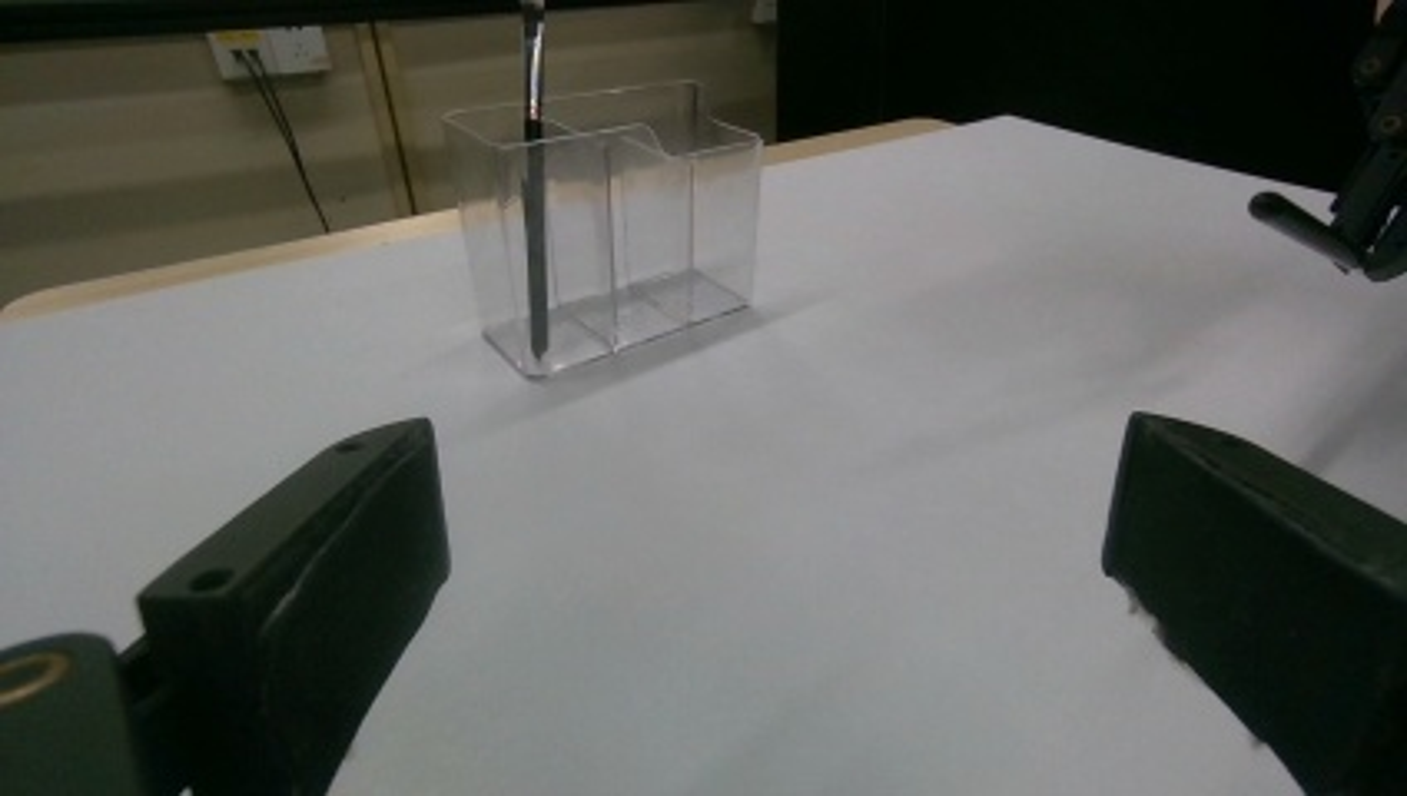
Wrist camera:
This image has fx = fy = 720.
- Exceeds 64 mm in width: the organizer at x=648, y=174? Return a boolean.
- True
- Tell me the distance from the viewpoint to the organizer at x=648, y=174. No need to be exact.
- 29 cm.
